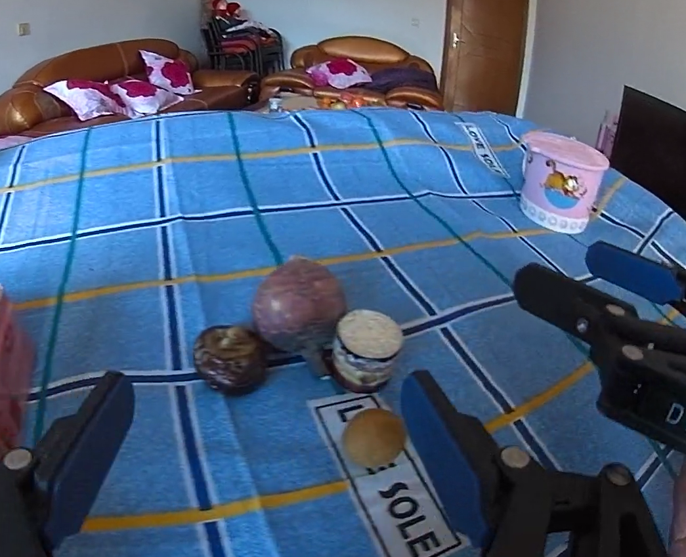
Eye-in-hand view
Question: Which is the closer of the two, the point at (239, 13) or the pomegranate at pixel (299, 305)?
Answer: pomegranate at pixel (299, 305)

Question: Estimate the extra distance from the camera to the point at (322, 234) compared with the point at (580, 372). Report lengths in mm. Roughly is fine. Number only.
Answer: 102

Question: What distance separates the point at (164, 501) from the camera? Report lengths in mm. Roughly is fine. Number only.
Answer: 133

Question: Say which is nearer to the lens: the cut purple fruit at pixel (367, 351) or the small tan fruit at pixel (373, 436).
Answer: small tan fruit

Question: Determine whether the point at (77, 102) is positioned at a distance of less than 1000 mm from the camera. True or false?
Answer: false

Question: Is the point at (539, 14) nearer the camera than the point at (347, 406) is? True or false?
Answer: false

Question: how far the pomegranate at pixel (299, 305) from the small tan fruit at pixel (373, 436)
Report lengths in mm. Roughly is fine. Number only.
Answer: 71

